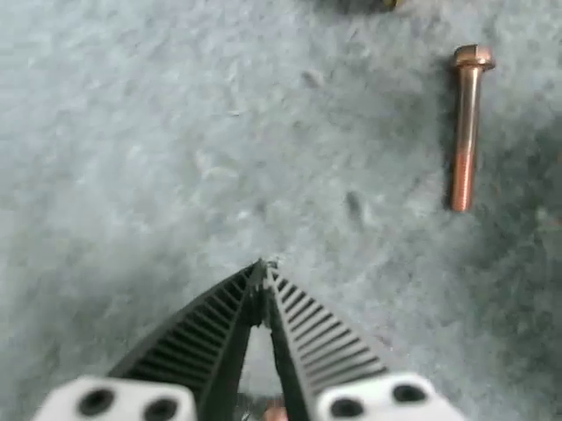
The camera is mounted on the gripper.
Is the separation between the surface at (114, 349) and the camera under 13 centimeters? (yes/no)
no
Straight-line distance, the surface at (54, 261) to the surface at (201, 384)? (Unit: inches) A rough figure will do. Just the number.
7
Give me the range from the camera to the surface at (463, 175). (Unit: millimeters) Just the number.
187
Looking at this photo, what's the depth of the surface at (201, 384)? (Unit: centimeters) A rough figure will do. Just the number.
8
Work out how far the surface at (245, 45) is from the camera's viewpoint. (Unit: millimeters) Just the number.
210
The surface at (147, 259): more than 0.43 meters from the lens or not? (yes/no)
no
